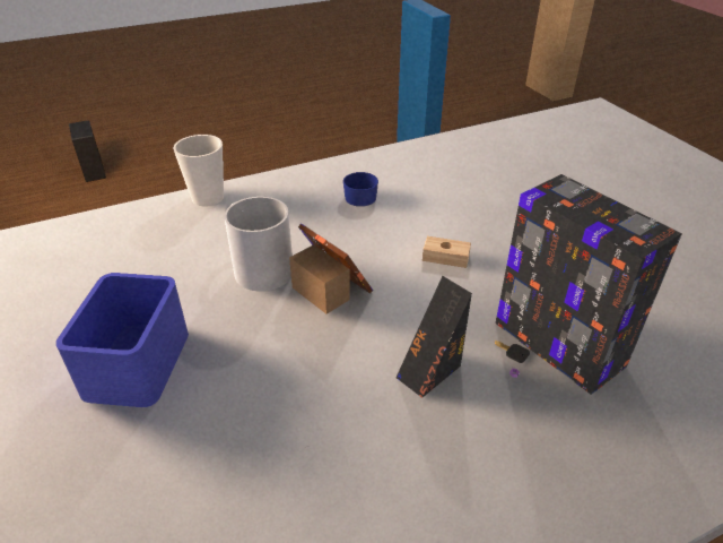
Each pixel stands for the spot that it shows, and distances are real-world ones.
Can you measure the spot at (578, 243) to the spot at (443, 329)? 17.2 centimeters
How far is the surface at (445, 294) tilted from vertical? 31 degrees
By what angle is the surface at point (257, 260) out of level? 90 degrees
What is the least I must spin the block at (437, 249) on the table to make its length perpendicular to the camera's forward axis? 15 degrees
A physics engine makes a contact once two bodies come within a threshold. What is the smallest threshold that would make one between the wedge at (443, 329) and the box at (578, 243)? 8.8 centimeters
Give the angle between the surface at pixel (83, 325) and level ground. 90 degrees
